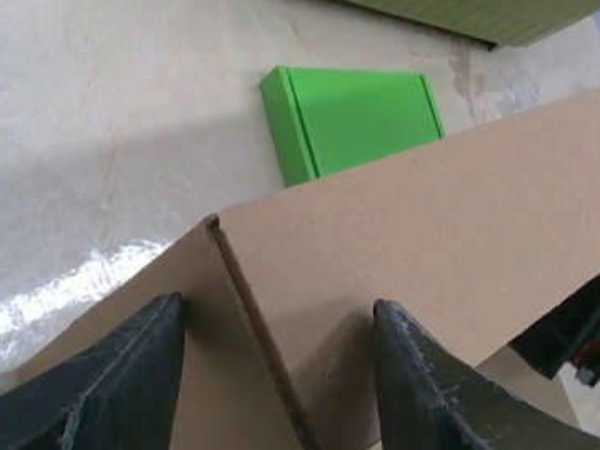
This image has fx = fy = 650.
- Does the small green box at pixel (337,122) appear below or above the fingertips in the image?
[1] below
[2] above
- [2]
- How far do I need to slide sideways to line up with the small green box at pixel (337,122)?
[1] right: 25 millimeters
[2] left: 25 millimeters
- [1]
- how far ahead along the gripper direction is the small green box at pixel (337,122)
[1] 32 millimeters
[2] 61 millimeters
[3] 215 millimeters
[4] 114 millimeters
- [3]
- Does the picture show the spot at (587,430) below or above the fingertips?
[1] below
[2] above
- [1]
